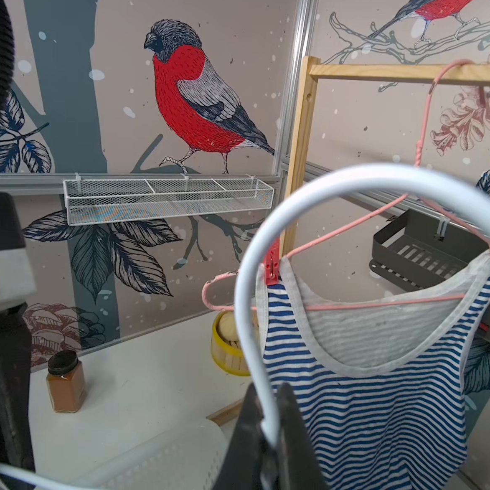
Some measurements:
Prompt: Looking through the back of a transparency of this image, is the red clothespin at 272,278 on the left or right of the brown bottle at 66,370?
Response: Left

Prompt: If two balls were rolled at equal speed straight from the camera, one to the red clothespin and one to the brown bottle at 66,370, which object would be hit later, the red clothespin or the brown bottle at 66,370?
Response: The brown bottle

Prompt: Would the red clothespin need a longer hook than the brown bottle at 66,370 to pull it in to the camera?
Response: No

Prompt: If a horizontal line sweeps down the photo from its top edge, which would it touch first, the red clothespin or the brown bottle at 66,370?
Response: The red clothespin

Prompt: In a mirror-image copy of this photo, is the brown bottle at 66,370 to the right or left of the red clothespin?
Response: Right

